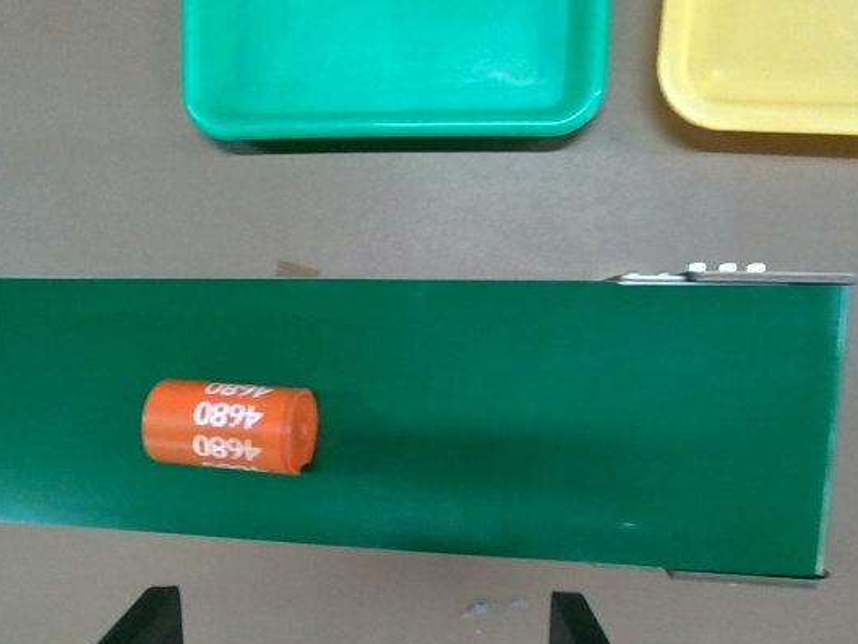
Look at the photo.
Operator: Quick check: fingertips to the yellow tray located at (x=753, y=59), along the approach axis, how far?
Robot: 218 mm
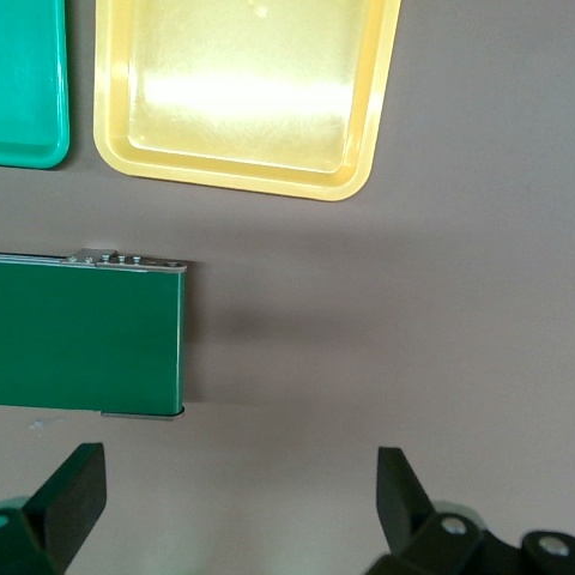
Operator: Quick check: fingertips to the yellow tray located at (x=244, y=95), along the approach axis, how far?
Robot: 314 mm
